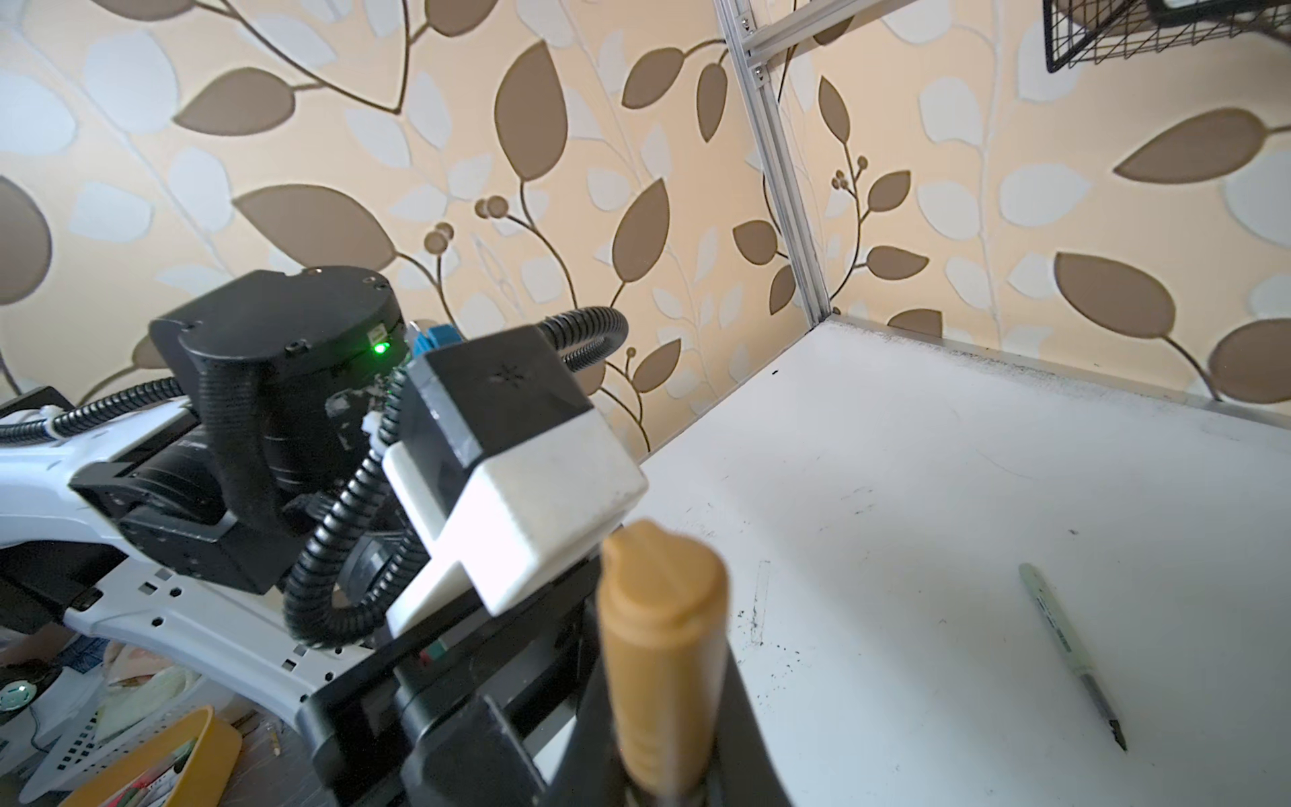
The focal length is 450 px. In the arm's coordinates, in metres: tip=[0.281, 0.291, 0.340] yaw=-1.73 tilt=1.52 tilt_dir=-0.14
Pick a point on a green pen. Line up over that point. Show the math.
Green pen: at (1070, 650)
Spot straight below the gripper: below the image
Error right in the image: about 0.177 m
Error up in the image: about 0.142 m
Image right, in the arm's axes = (cos(yaw), sin(yaw)) = (cos(-1.73), sin(-1.73)) = (-0.159, -0.987)
Image up, in the arm's axes = (-sin(yaw), cos(yaw)) = (0.987, -0.159)
Move = error right * image right + error up * image up = 0.177 * (-0.159, -0.987) + 0.142 * (0.987, -0.159) = (0.112, -0.197) m
New position = tip + move = (0.281, 0.291) + (0.112, -0.197) = (0.393, 0.094) m
Length of the move = sqrt(0.112^2 + (-0.197)^2) = 0.227 m
Lined up already (within 0.02 m)? 0.227 >= 0.02, so no
